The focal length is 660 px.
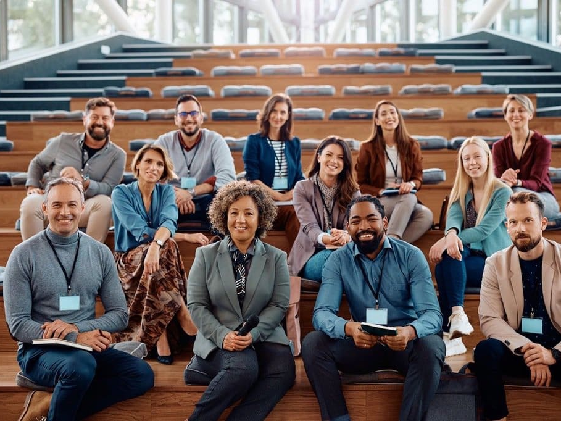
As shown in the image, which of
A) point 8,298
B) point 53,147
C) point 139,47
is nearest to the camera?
point 8,298

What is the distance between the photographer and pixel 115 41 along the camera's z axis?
24.4 feet

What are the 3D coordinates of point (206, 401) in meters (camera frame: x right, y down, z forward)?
(-0.23, 0.59, 2.05)

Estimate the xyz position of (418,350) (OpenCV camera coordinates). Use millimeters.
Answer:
(434, 439, 2063)

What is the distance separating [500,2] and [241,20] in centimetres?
647

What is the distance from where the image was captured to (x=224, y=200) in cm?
229

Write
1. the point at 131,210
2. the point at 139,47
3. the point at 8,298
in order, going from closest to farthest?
the point at 8,298
the point at 131,210
the point at 139,47

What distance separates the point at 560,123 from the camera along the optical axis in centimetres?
407

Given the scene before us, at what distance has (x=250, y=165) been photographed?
127 inches

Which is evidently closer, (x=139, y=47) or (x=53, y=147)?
(x=53, y=147)

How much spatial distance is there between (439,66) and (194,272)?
3.87 meters

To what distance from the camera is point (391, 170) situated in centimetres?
310

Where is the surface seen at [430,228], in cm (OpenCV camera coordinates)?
(67, 8, 294)

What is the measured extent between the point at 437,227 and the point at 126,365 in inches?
62.1

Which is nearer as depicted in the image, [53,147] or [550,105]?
[53,147]

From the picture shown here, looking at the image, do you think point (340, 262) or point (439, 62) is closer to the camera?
point (340, 262)

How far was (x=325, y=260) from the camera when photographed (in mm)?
2556

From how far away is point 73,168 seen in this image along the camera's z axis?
2.97 metres

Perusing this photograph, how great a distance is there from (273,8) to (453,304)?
10.1 m

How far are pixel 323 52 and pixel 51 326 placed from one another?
466 cm

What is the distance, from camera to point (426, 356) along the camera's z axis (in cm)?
204

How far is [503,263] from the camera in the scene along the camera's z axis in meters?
2.19

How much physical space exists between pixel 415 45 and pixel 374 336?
5495mm
